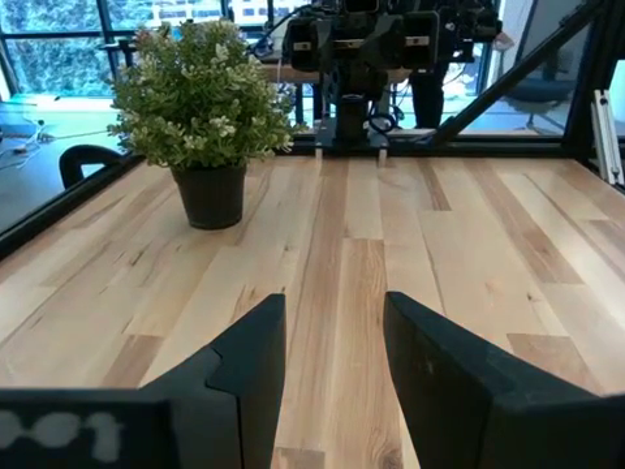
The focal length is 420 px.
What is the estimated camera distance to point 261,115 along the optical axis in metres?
0.41

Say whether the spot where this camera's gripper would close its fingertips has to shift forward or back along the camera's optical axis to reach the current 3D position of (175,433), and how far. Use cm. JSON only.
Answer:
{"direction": "back", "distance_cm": 7.4}

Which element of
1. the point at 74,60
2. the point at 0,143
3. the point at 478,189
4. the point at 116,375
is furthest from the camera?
the point at 74,60

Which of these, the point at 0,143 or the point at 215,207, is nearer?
the point at 215,207

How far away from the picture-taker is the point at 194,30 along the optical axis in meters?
0.39

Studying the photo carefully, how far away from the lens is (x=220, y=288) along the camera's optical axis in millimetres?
387

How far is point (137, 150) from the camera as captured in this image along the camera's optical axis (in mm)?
402

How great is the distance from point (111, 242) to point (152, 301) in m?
0.14

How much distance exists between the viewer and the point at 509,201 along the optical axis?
55.0 centimetres

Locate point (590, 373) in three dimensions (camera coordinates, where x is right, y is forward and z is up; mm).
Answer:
(191, 292, -95)

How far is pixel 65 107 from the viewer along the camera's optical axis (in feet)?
14.32

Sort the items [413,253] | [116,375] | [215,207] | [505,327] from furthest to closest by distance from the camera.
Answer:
[215,207] → [413,253] → [505,327] → [116,375]

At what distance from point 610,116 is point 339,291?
548 mm

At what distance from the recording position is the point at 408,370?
0.09 m

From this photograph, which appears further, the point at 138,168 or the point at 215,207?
the point at 138,168

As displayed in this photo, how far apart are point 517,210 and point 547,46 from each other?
11.66 inches

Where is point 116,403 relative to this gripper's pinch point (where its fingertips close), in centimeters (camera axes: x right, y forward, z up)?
(-2.3, -7.5, 0.6)

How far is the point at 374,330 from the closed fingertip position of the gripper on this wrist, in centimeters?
23.4

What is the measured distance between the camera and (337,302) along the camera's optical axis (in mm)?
365

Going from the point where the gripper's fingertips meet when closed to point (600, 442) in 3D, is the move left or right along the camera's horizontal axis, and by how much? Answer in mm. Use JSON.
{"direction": "right", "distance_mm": 22}

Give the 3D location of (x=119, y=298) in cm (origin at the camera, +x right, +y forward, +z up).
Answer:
(-17.4, 37.3, -5.8)

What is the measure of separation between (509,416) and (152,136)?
1.310 feet

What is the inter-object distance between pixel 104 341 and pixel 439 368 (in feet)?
1.03

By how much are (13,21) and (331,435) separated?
17.499ft

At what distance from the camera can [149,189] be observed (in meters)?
0.60

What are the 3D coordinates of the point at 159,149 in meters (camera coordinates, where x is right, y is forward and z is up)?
(-0.145, 0.396, 0.081)

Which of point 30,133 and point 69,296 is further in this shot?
point 30,133
